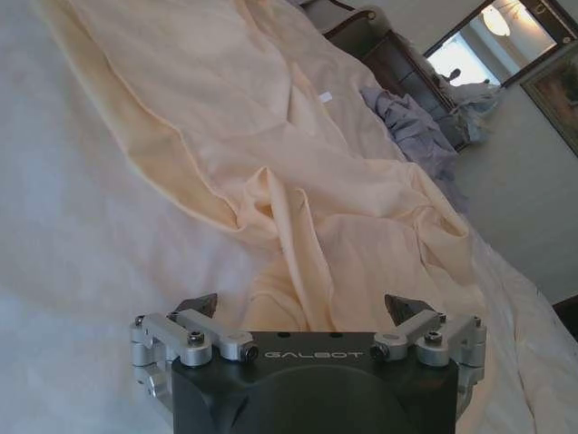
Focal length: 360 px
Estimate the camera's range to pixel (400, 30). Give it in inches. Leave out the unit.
131.8
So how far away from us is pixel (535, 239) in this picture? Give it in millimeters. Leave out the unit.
3113
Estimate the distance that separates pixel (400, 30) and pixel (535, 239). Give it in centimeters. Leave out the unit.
225.5
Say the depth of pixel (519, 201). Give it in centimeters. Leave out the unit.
312.6
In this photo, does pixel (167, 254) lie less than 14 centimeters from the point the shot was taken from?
No.
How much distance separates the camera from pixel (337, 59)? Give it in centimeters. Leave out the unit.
120.3
